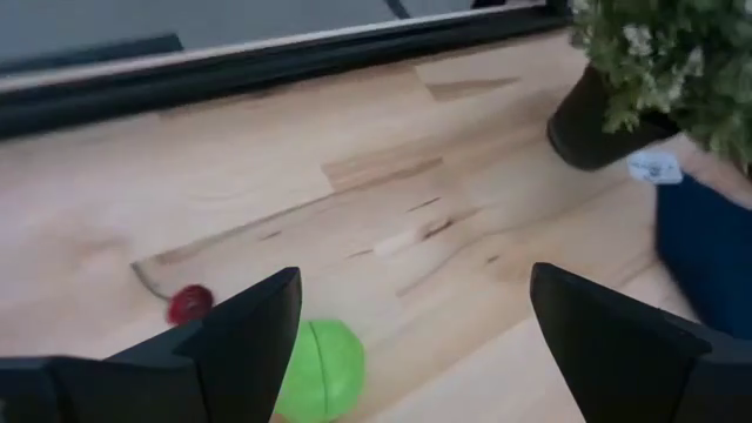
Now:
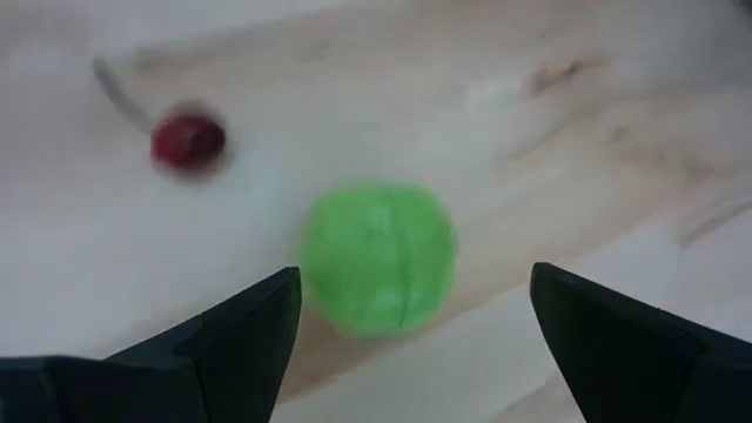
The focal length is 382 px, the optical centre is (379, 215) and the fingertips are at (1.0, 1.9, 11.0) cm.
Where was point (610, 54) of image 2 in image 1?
[475, 207]
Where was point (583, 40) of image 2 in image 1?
[454, 201]
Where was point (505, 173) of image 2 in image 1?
[404, 301]
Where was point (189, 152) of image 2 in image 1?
[190, 309]
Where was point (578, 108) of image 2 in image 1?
[455, 246]
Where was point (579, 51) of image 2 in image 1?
[453, 208]
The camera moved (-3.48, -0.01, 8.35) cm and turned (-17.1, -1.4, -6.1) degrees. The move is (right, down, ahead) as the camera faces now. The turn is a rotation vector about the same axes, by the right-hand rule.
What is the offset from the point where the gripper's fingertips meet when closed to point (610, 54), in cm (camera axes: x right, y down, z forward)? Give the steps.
Same point in image 1: (475, 207)
Lens distortion: small
With the camera's turn undone = (475, 207) rotated by (17.1, 1.4, 6.1) degrees = (497, 100)
Disparity in x = 497 - 610 = -113 px
Pixels from centre = 497 - 379 = 118 px
Depth = (focal length * move right - pixels from centre * move ahead) / disparity = (382 * (-3.48) - 118 * 8.35) / (-113) = (-1329.36 - 985.3) / (-113) = -2314.66 / (-113) = 20.5 cm
Right of the camera: about 12.5 cm
Down from the camera: about -8.8 cm
From the fingertips = (right, down, depth) - fingertips = (12.5, -8.8, 20.5) - (1.0, 1.9, 11.0) = (11.5, -10.7, 9.5) cm
Would closing now pinch that exact spot? no
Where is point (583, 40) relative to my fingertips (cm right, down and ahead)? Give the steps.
Same point in image 1: (454, 201)
Lens distortion: small
With the camera's turn undone = (454, 201) rotated by (17.1, 1.4, 6.1) degrees = (476, 91)
Disparity in x = 476 - 583 = -107 px
Pixels from centre = 476 - 379 = 97 px
Depth = (focal length * move right - pixels from centre * move ahead) / disparity = (382 * (-3.48) - 97 * 8.35) / (-107) = (-1329.36 - 809.95) / (-107) = -2139.31 / (-107) = 20.0 cm
Right of the camera: about 10.8 cm
Down from the camera: about -9.3 cm
From the fingertips = (right, down, depth) - fingertips = (10.8, -9.3, 20.0) - (1.0, 1.9, 11.0) = (9.8, -11.2, 9.0) cm
Would closing now pinch that exact spot? no
